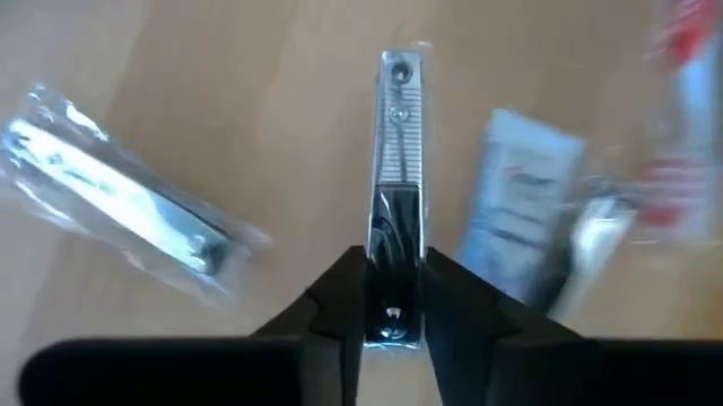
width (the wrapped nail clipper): 0.6 in
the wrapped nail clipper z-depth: 4.1 in
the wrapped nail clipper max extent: 3.3 in
